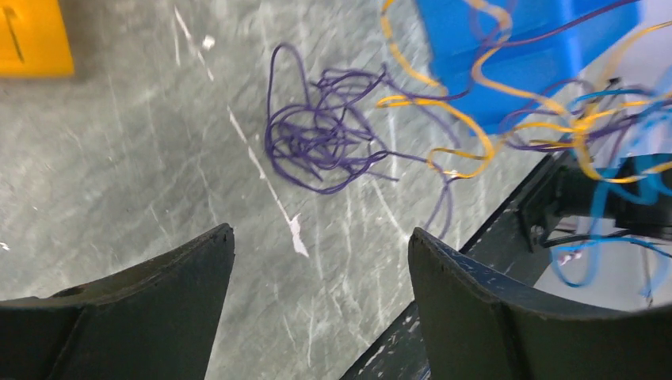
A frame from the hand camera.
Is the surface at (180, 43) nearer than 45 centimetres to the camera or not?
yes
depth from camera for the surface at (499, 269)
38.8 centimetres
closer one? the surface at (114, 77) / the surface at (293, 199)
the surface at (114, 77)
Tell me the distance between the camera and the surface at (628, 59).
55.4 centimetres
Identify whichever of the surface at (375, 317) and the surface at (246, 117) lies farther from the camera.
the surface at (375, 317)
Find the real distance, not the image one, between the surface at (180, 43) and the surface at (293, 199).
11.5 centimetres
